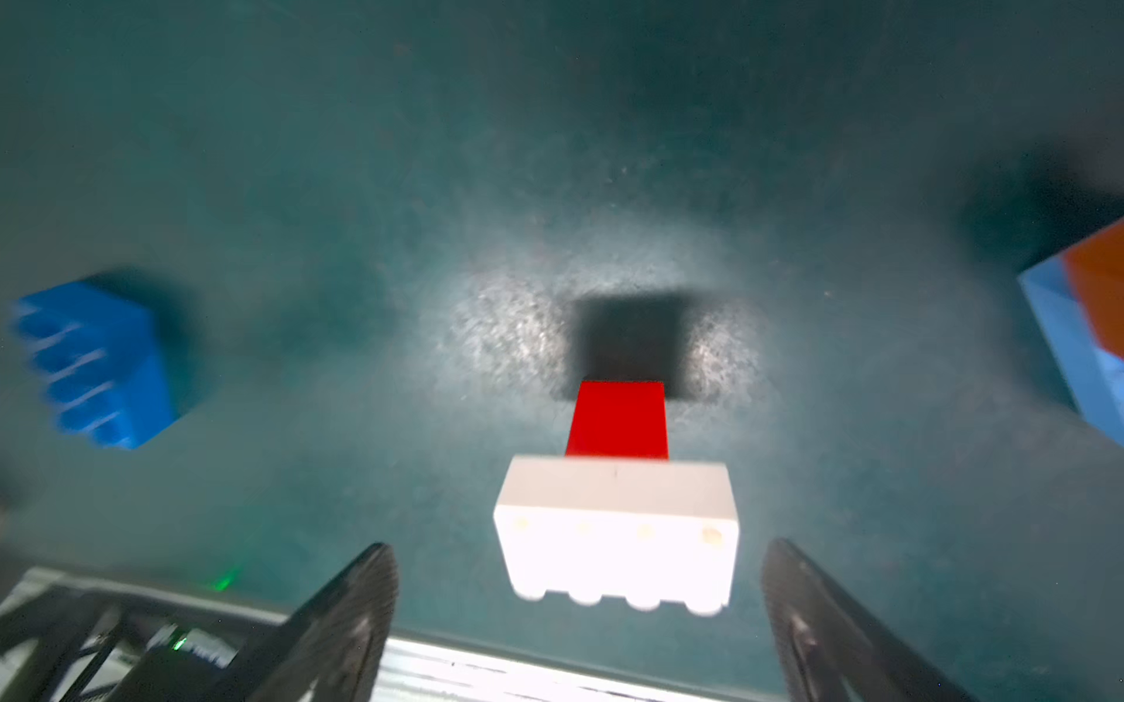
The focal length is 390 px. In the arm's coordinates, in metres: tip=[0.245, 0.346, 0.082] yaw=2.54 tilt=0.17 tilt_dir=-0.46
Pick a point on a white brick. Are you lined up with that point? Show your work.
White brick: at (614, 528)
Going straight down, the gripper lands at: (577, 517)
Error right in the picture ≈ 0.011 m
Error up in the picture ≈ -0.001 m
Picture right, in the arm's axes = (cos(yaw), sin(yaw)) = (cos(2.54), sin(2.54)) = (-0.824, 0.566)
Picture up, in the arm's axes = (-sin(yaw), cos(yaw)) = (-0.566, -0.824)
Move = error right × picture right + error up × picture up = 0.011 × (-0.824, 0.566) + (-0.001) × (-0.566, -0.824) = (-0.008, 0.007) m
Target = tip + move = (0.245, 0.346) + (-0.008, 0.007) = (0.237, 0.353) m
Distance to move = √((-0.008)² + 0.007²) = 0.011 m
Lined up (within 0.02 m)? 0.011 < 0.02, so yes
